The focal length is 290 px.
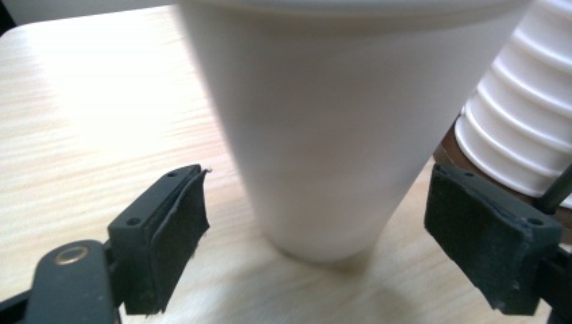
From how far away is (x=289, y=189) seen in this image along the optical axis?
91 mm

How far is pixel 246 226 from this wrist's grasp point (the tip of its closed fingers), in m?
0.05

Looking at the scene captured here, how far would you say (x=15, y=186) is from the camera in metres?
0.16

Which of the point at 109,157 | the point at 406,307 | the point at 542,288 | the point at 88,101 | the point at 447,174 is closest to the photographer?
the point at 542,288

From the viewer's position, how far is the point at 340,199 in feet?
0.29

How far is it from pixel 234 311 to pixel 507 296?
0.295ft

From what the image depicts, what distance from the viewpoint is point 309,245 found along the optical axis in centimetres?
11.7

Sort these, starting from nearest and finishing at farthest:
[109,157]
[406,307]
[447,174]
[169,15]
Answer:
[447,174]
[406,307]
[109,157]
[169,15]

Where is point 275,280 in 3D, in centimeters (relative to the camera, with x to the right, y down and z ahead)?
(-0.4, 4.9, 12.2)

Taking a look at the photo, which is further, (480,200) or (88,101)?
(88,101)

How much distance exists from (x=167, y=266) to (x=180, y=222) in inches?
0.46

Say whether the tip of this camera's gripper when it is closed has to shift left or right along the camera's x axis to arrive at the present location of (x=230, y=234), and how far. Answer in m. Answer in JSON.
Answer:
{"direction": "left", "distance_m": 0.036}

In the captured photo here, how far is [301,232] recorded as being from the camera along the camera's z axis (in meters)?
0.11

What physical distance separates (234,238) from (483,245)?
98mm

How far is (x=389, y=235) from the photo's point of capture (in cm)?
13.5

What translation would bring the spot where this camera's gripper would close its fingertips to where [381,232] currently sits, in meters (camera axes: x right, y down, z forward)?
(0.034, 0.025, 0.022)

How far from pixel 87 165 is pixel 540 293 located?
0.674ft

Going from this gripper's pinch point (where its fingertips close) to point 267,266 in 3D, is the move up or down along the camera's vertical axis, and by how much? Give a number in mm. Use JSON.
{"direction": "down", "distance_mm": 38}

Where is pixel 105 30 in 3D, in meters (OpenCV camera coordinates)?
(-0.191, -0.140, 0.307)

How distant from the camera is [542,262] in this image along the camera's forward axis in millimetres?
62

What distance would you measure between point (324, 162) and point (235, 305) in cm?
7.5

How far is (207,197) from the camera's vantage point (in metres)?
0.15

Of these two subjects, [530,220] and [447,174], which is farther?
[447,174]

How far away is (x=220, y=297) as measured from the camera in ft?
0.39

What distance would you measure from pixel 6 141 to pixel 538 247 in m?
0.27

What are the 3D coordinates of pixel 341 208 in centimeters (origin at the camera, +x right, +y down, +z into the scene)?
(1.8, 1.5, 9.4)

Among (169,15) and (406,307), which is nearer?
(406,307)
